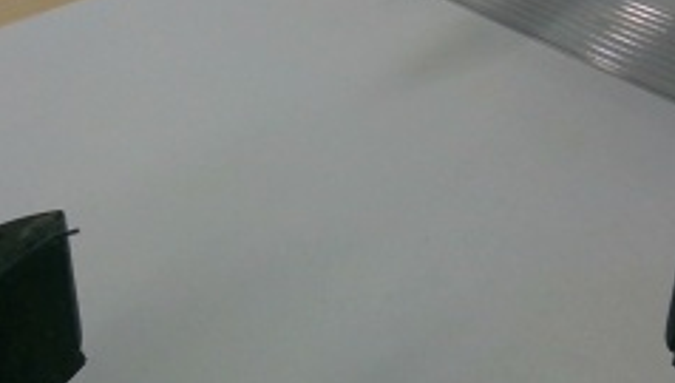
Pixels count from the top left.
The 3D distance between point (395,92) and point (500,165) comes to 2.9 inches.
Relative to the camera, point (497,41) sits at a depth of 14.9 inches.
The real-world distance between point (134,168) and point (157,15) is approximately 5.6 inches.
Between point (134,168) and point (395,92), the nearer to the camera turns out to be point (134,168).
